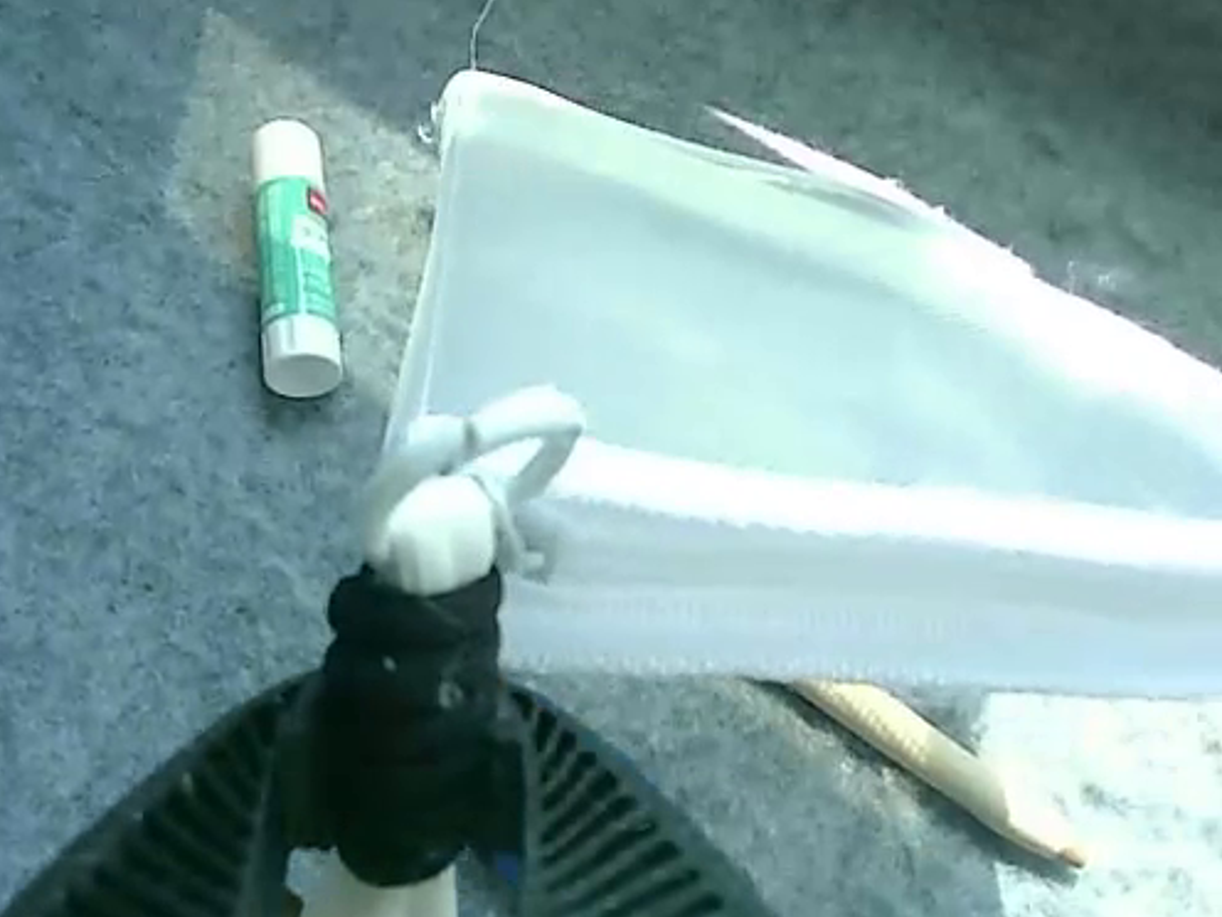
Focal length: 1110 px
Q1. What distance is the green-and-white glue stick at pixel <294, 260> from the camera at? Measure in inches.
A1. It's about 11.4 in away.

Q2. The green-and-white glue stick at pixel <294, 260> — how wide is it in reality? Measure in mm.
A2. The green-and-white glue stick at pixel <294, 260>: about 19 mm.

